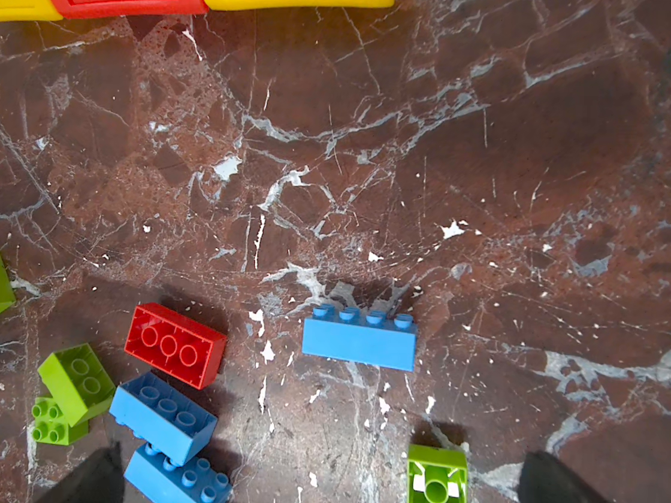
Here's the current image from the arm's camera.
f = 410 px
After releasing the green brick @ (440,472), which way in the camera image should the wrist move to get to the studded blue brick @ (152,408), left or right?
left

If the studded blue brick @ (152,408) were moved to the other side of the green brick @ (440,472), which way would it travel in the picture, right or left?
right

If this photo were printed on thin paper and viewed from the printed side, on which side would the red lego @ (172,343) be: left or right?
left

